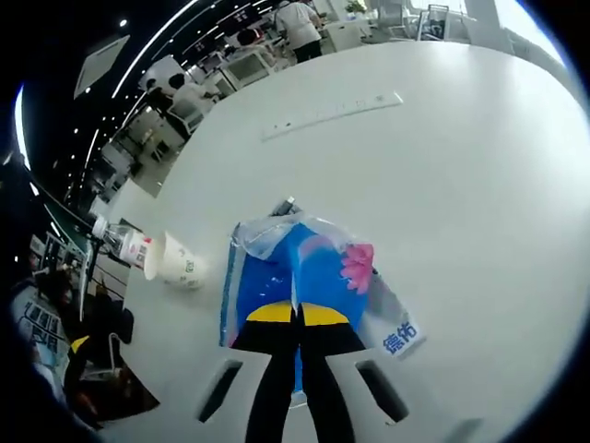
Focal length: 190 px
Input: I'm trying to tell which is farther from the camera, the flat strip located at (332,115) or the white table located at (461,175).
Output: The flat strip
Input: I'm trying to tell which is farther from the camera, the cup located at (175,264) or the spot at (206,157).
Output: The spot at (206,157)
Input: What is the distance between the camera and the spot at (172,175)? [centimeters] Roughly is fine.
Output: 55 cm
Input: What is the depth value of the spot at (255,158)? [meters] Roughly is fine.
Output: 0.36 m
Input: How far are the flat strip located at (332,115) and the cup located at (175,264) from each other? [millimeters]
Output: 361 mm
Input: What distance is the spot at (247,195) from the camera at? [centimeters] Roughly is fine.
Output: 31 cm
